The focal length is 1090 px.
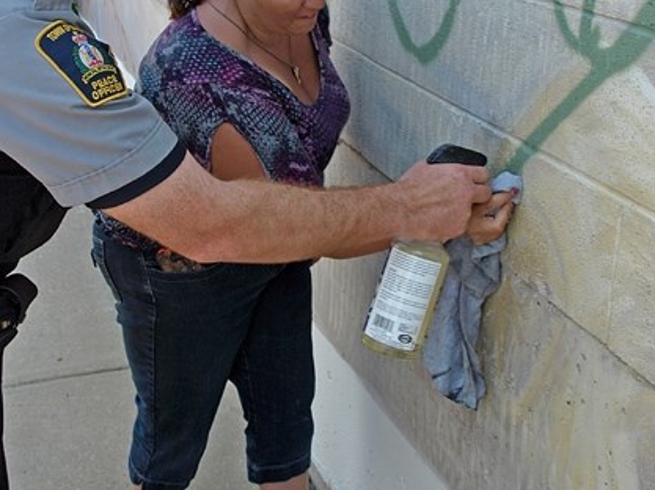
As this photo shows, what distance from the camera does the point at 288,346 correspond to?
2.61 metres

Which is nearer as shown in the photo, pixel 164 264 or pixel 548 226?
pixel 548 226

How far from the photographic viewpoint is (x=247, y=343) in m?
2.60

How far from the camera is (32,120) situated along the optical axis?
5.17 feet

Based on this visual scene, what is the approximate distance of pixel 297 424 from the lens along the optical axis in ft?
8.86

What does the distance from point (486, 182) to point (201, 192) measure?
55 cm

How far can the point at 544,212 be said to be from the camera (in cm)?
189

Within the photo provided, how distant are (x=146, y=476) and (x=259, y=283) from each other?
58 centimetres

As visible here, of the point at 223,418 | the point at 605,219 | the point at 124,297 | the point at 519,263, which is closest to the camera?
the point at 605,219

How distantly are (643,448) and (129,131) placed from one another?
92 centimetres

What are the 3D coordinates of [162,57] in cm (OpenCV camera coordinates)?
(-34, -39, 222)

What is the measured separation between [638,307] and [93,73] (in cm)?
88

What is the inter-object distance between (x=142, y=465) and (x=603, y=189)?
4.72 feet

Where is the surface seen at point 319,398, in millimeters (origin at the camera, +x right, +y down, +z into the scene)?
(-24, 458, 3310)

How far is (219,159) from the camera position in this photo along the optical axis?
216 cm

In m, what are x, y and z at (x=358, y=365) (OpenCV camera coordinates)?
(0.08, 0.32, 2.97)

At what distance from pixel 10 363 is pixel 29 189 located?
2263 mm

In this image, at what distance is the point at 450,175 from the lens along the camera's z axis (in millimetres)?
1914

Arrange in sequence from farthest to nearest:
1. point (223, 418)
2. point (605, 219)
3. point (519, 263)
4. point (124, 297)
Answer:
1. point (223, 418)
2. point (124, 297)
3. point (519, 263)
4. point (605, 219)

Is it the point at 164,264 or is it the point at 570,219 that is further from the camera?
the point at 164,264

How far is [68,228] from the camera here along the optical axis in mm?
5244

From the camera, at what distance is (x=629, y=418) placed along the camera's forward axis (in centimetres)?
172

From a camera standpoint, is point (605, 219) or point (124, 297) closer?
point (605, 219)
